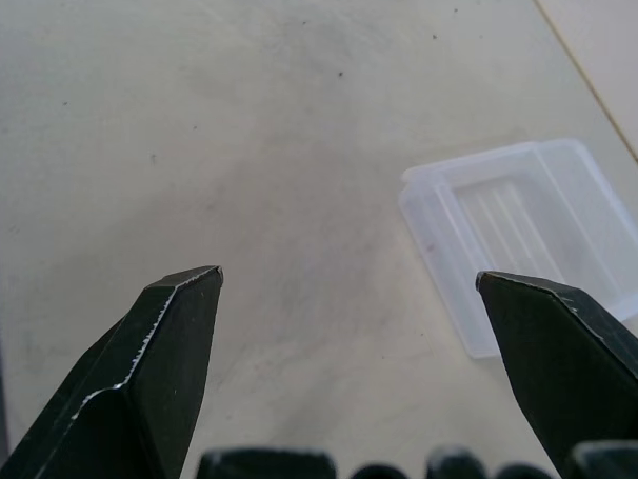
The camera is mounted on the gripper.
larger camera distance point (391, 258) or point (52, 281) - point (391, 258)
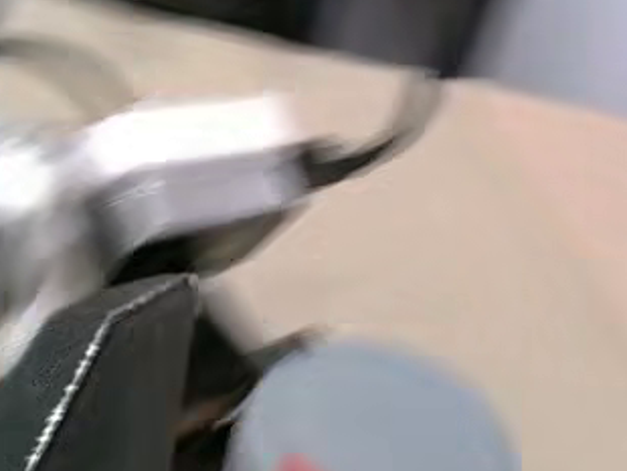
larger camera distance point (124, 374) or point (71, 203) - point (71, 203)
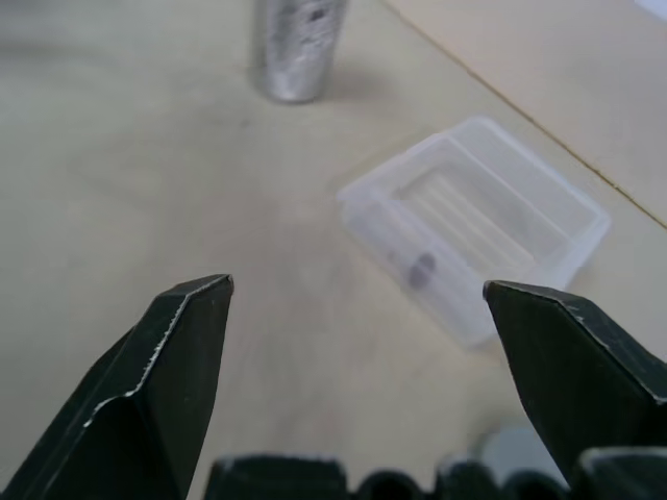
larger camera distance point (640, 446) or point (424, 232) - point (424, 232)
